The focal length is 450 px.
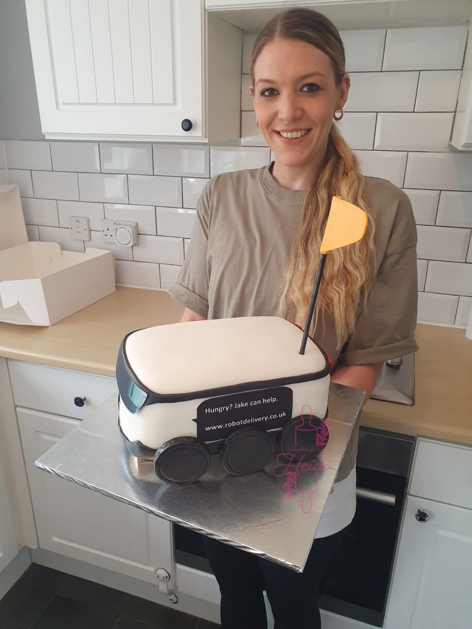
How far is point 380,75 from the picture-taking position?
1.17 meters

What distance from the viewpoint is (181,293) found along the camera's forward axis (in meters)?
1.01

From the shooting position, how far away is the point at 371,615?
112 centimetres

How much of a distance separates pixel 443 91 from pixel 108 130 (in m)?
0.85

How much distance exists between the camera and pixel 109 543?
4.32ft

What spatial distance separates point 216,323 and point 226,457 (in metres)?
0.19

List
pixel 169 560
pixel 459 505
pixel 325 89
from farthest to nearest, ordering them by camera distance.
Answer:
pixel 169 560
pixel 459 505
pixel 325 89

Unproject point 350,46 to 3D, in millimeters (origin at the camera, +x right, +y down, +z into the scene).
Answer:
(297, -696, 1176)

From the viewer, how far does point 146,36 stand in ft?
3.38

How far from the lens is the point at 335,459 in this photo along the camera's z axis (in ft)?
1.88

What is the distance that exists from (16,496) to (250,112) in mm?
1344

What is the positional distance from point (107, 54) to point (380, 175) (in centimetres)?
77

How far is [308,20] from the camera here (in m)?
0.76

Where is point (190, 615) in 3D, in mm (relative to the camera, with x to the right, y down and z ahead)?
(-142, 940, 1415)

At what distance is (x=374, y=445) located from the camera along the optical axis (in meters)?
0.95

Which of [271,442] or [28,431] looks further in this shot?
[28,431]

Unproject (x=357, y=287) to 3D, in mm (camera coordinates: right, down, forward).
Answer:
(217, -48, 809)

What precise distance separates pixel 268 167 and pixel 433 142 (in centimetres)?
53

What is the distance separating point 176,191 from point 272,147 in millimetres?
681

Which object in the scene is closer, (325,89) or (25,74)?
(325,89)

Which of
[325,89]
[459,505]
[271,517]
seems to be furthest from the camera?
[459,505]

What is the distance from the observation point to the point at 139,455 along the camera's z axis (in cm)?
54
